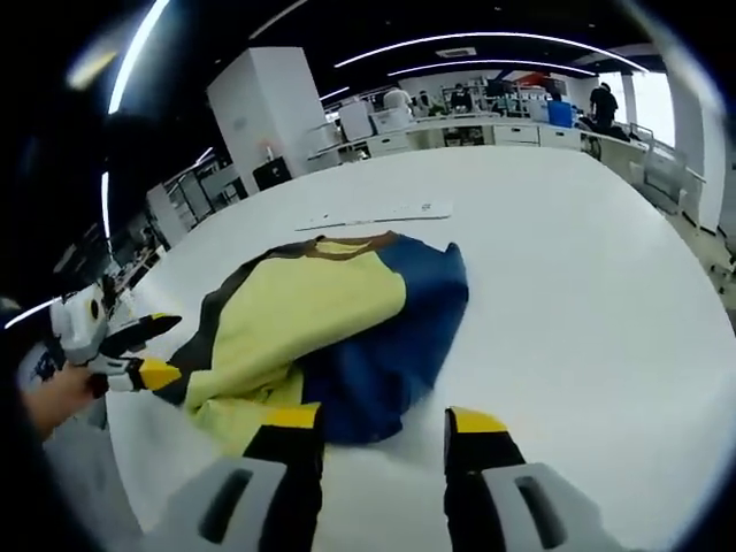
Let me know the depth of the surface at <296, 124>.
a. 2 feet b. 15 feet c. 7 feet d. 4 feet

c

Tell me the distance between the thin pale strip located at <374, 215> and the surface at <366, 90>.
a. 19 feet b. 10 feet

a

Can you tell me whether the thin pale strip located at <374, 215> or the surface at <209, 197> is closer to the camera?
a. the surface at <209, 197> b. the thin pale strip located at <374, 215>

b

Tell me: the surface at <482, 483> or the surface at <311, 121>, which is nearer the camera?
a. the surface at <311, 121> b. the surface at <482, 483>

b

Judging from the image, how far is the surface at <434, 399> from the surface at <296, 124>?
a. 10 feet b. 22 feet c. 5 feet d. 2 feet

a

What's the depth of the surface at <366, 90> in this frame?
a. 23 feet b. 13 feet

b

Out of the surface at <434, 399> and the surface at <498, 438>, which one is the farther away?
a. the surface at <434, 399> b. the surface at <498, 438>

a

